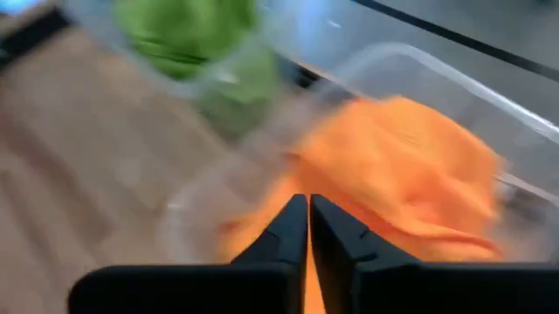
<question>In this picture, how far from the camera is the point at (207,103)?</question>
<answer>approx. 12.1 in</answer>
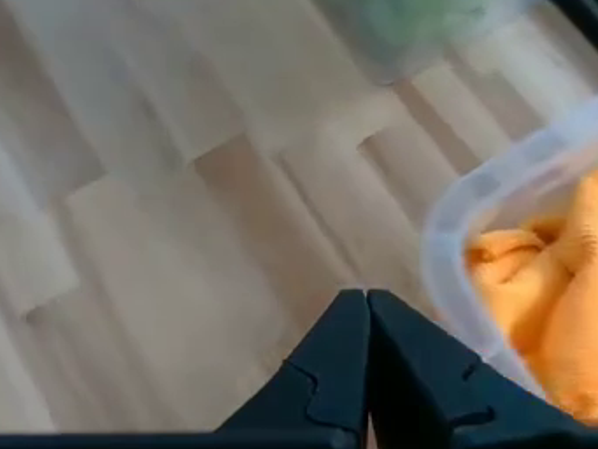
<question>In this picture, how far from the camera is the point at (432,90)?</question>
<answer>approx. 14.5 in</answer>
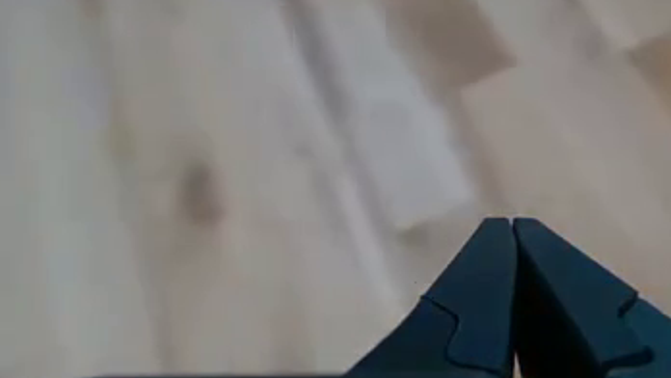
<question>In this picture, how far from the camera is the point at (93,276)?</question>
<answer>approx. 11.6 in</answer>
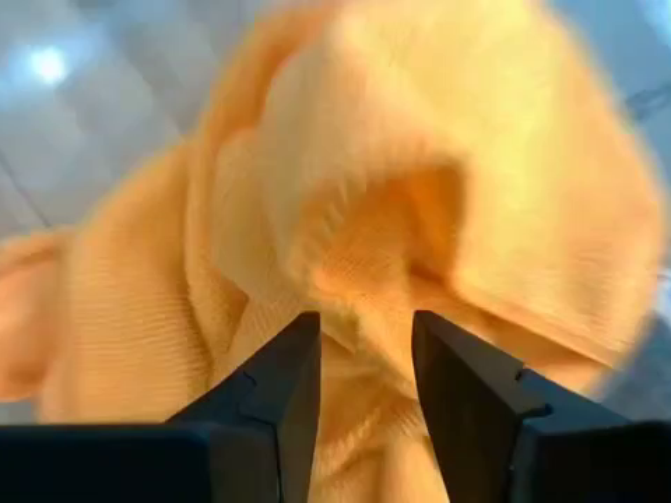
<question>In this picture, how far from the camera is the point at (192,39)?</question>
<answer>approx. 9.9 in</answer>
